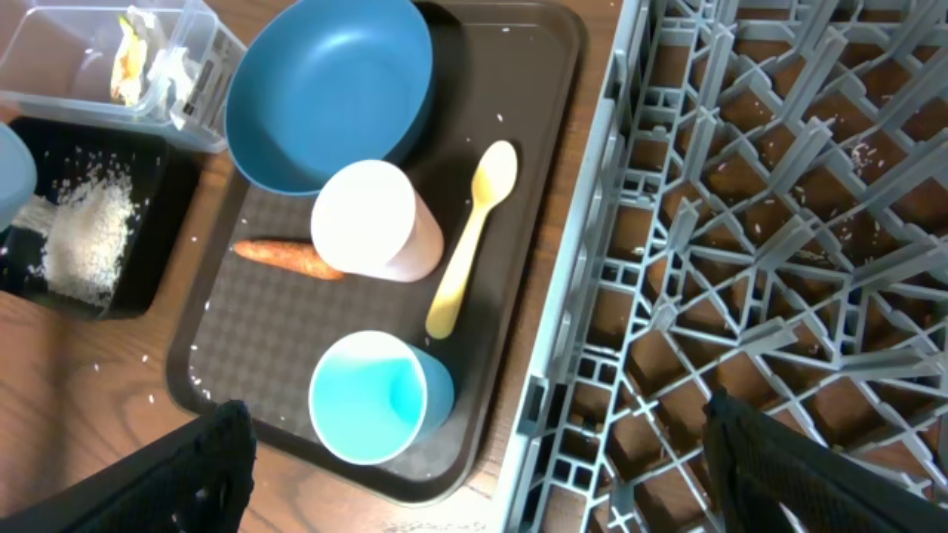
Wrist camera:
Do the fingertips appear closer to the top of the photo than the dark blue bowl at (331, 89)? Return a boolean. False.
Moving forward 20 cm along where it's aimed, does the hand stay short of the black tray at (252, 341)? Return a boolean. true
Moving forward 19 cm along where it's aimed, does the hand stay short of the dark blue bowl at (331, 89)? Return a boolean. true
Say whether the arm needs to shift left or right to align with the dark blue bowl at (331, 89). Left.
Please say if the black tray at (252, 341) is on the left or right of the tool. My answer: left.
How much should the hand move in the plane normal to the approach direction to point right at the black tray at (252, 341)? It's 19.1 cm left and 16.3 cm down.
